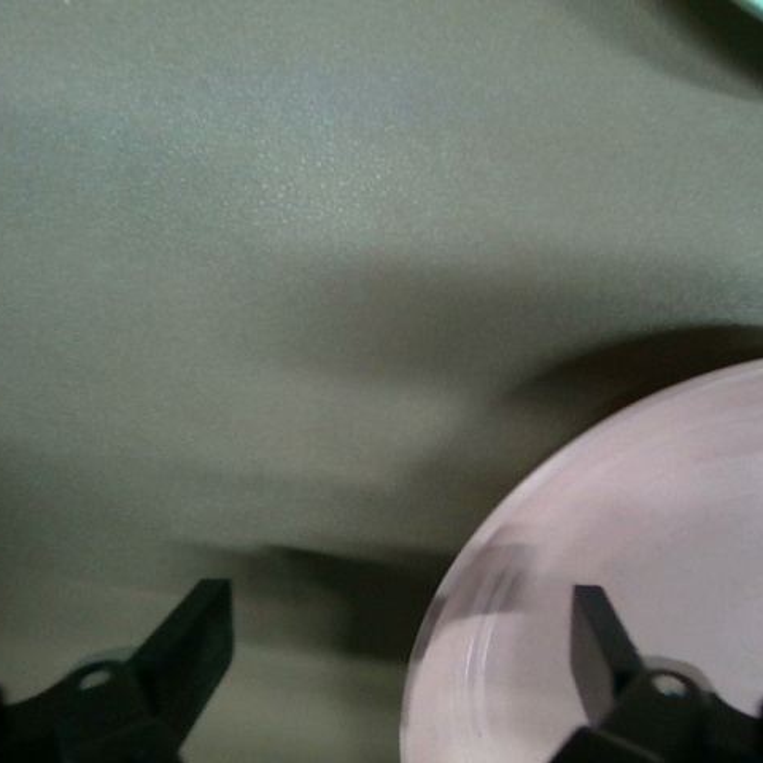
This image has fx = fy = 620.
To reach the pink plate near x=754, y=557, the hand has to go right.
